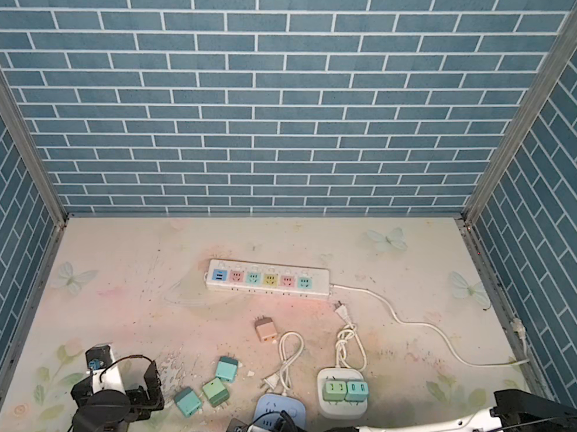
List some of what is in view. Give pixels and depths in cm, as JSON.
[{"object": "long white power strip", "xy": [221, 275], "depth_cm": 106.5}, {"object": "pink USB charger plug", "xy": [266, 328], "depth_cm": 98.5}]
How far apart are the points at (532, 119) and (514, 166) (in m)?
0.121
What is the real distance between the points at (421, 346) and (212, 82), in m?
0.759
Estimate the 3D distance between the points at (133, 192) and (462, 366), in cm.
93.7
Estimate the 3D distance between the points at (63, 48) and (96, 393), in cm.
72.1
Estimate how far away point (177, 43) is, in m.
0.896
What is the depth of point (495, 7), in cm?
84.9
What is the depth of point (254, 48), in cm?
90.1
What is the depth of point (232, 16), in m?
0.852
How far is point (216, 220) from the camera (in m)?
1.232
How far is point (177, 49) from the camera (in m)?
0.903
